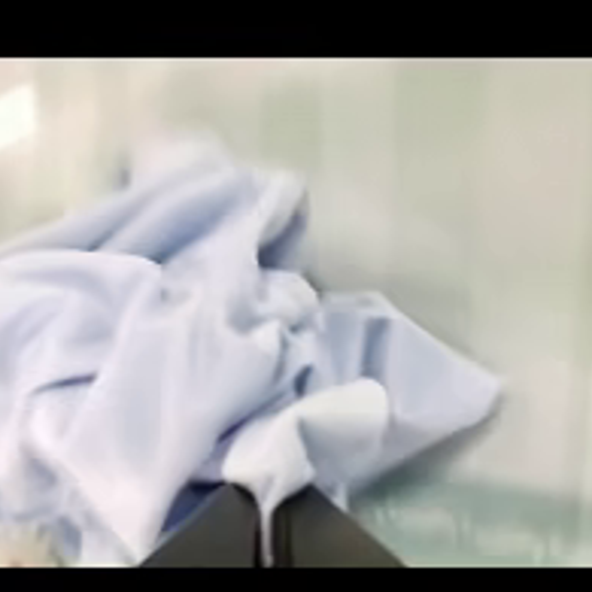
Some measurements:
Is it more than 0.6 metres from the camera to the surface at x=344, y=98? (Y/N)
N
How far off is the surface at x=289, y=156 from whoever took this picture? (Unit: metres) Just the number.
0.333
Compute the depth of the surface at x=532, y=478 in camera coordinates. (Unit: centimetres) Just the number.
24.9
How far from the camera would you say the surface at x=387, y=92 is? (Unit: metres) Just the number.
0.296
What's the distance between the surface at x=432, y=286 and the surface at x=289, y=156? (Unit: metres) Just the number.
0.099
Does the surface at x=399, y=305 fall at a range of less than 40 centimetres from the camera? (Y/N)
Y
